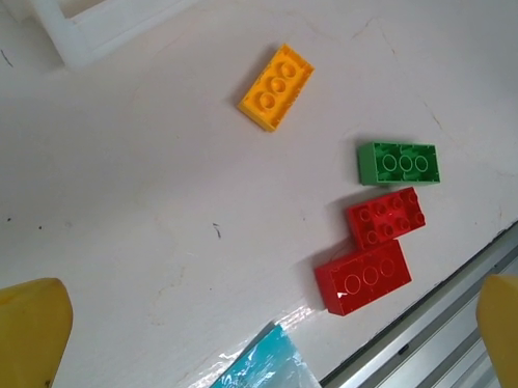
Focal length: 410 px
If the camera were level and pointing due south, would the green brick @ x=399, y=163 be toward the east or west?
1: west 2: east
1
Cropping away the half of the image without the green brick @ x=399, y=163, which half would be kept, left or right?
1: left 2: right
2
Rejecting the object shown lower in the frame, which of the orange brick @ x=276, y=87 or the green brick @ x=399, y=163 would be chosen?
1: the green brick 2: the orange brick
2
